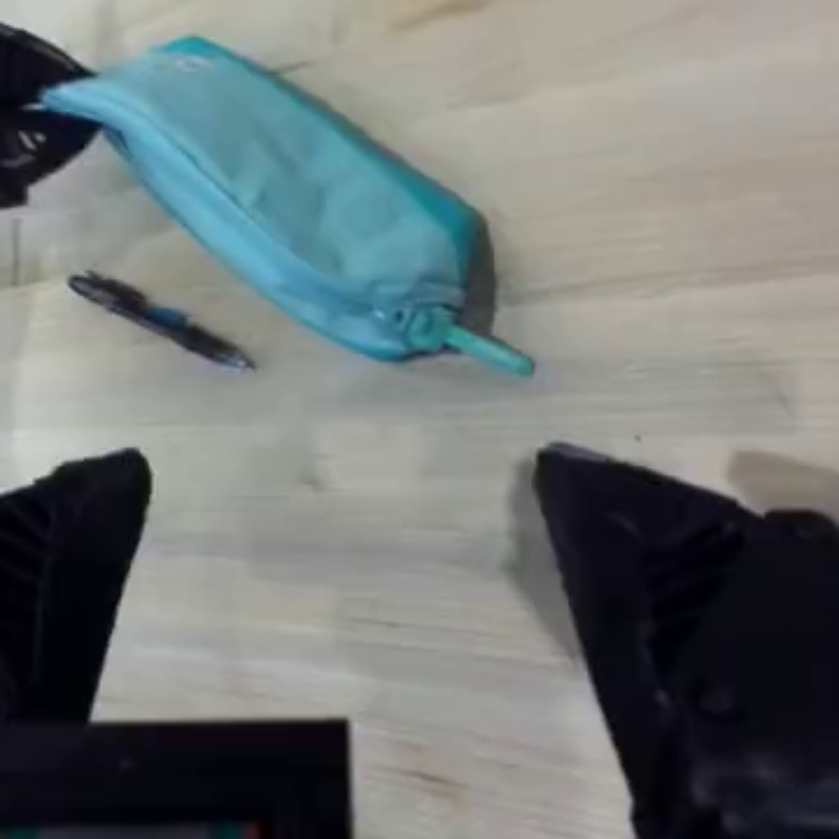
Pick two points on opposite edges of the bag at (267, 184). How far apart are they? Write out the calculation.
Physical span ≈ 22.6 cm
Edge pixels: (103, 73), (532, 362)
Span in the image = sqrt((532 - 103)^2 + (362 - 73)^2) = 517 px
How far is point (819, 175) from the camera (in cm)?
30.0
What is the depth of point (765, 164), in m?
0.310
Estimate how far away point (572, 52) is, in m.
0.355
